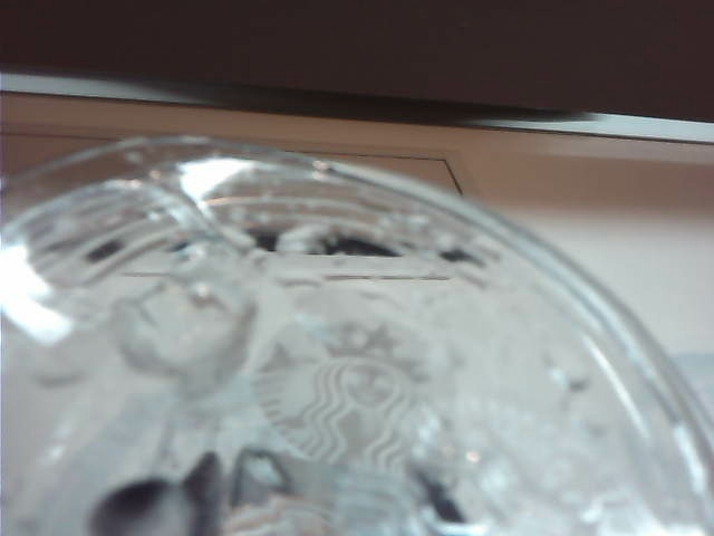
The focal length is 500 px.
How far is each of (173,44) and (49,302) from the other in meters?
0.17

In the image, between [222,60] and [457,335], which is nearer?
[457,335]

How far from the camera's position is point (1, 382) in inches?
6.68

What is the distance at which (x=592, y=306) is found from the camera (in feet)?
0.78

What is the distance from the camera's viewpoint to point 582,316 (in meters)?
0.23

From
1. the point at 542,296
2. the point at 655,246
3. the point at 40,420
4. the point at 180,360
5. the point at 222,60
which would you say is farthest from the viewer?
the point at 222,60

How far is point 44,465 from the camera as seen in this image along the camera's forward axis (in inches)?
5.93

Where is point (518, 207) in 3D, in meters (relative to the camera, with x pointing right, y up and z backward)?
(0.087, 0.036, -0.290)

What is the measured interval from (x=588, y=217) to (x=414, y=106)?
0.445 ft

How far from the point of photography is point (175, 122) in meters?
0.30

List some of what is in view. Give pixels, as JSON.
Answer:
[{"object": "clear cup", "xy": [335, 335]}]

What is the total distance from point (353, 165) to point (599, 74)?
18.5 cm

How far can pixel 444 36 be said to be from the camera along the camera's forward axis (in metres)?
0.31

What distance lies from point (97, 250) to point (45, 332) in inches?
1.76

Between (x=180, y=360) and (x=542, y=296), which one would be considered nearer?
(x=180, y=360)

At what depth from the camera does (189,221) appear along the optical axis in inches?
9.41

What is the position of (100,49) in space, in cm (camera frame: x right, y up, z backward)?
(-15.1, 12.5, -28.9)

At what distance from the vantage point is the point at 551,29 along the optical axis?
315 millimetres
